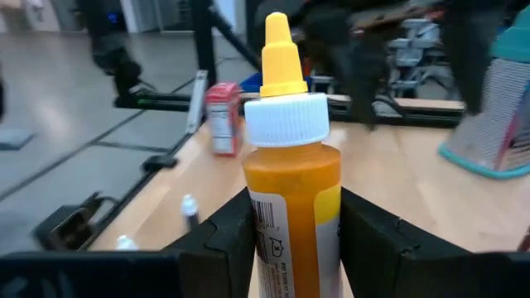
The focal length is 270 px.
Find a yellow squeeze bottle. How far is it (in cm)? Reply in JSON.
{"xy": [291, 168], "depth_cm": 7.7}
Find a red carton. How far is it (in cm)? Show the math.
Location: (224, 92)
Opposite edges: (221, 83), (226, 154)
Apparent span = √((226 - 221)² + (154 - 83)²) = 71 px
Actual span ≈ 12.8 cm
Depth = focal length · actual span / apparent span = 270 · 12.8 / 71 = 48.7 cm
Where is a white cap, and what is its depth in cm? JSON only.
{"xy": [287, 118], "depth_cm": 7.7}
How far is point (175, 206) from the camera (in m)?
0.382
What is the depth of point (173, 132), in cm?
248.2
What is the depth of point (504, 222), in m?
0.345
